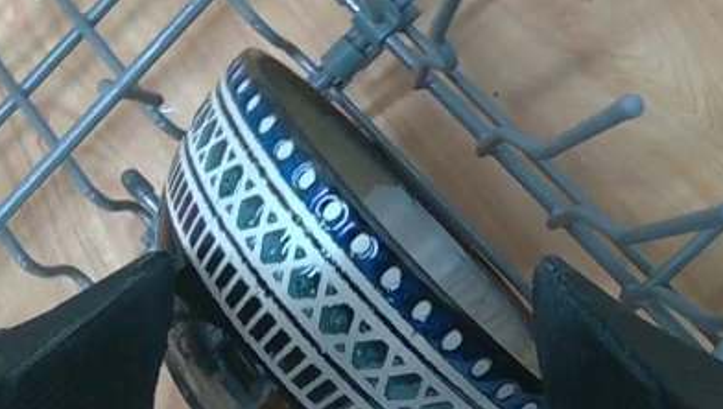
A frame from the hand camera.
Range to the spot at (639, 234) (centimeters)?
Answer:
25.7
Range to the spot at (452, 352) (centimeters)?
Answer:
13.1
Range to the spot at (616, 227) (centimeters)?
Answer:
25.8
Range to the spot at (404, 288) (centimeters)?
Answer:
13.0
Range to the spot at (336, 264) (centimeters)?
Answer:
13.0
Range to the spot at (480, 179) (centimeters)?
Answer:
26.5
